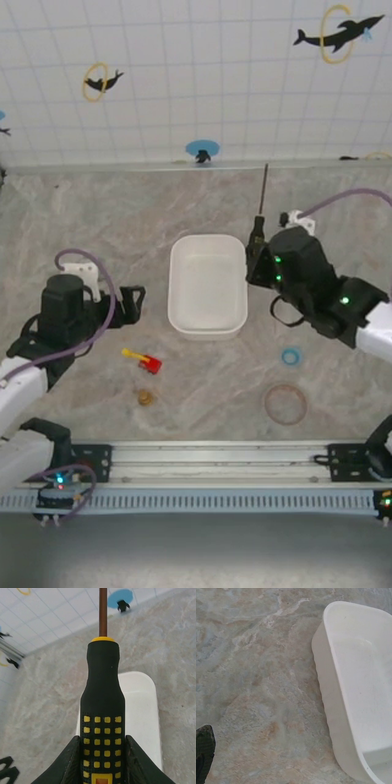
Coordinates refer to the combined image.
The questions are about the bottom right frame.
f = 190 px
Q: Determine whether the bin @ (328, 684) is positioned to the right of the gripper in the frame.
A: Yes.
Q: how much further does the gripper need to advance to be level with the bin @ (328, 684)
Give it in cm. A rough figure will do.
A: Along where the gripper points, the separation between its tips and the bin @ (328, 684) is 13 cm.
